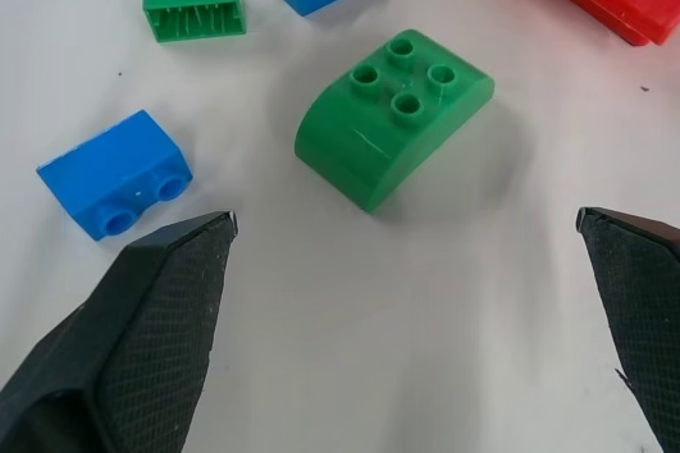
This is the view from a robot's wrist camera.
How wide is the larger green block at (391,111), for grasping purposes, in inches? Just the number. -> 1.5
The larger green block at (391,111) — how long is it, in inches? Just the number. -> 2.3
